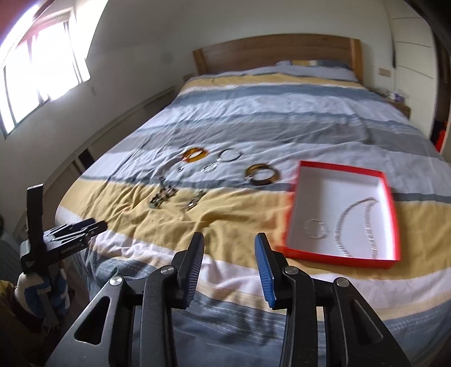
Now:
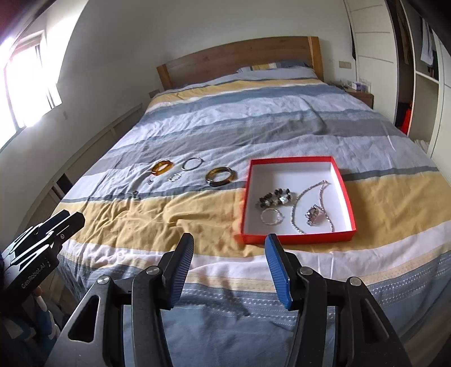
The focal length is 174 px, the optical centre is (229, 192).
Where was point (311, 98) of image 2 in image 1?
[354, 102]
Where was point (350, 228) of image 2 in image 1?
[394, 255]
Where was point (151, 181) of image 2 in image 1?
[181, 169]
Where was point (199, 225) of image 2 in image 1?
[235, 229]
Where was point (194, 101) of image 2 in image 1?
[231, 89]
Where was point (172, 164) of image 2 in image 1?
[206, 153]
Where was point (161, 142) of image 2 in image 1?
[194, 127]
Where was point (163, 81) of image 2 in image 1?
[199, 66]
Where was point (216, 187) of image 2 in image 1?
[256, 186]
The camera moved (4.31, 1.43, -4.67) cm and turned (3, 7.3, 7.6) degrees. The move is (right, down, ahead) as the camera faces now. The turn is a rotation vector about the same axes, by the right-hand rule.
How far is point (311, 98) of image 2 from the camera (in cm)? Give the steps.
In image 1: (354, 102)
Lens distortion: too large to triangulate
Estimated depth ≈ 80.2 cm
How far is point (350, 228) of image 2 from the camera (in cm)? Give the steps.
In image 1: (394, 255)
Lens distortion: too large to triangulate
Estimated depth ≈ 25.4 cm
